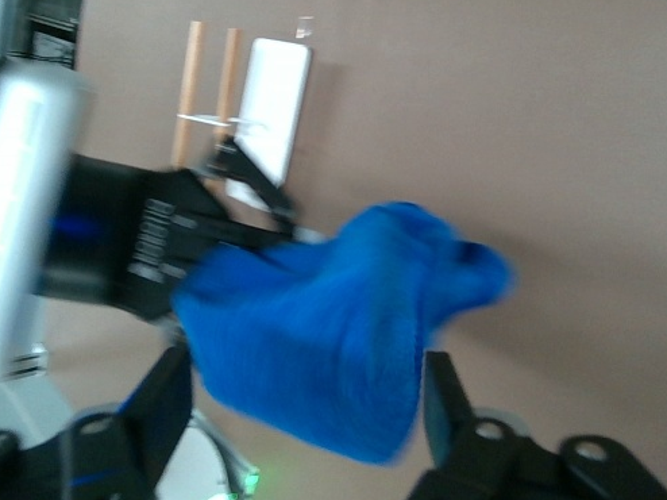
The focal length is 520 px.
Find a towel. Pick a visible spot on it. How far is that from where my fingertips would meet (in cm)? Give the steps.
Where the fingertips would meet: pixel (310, 372), depth: about 16.4 cm
Towel: pixel (330, 342), depth: about 16.7 cm
Forward = object depth - fingertip depth = 16.7 - 16.4 = 0.3 cm
Right of the fingertips: about 0.6 cm
Down from the fingertips: about -0.8 cm
Straight-line distance = sqrt(forward^2 + right^2 + down^2) = sqrt(0.3^2 + 0.6^2 + (-0.8)^2) = 1.0 cm
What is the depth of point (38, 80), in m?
0.189
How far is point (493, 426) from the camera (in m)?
0.110
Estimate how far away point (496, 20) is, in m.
0.545
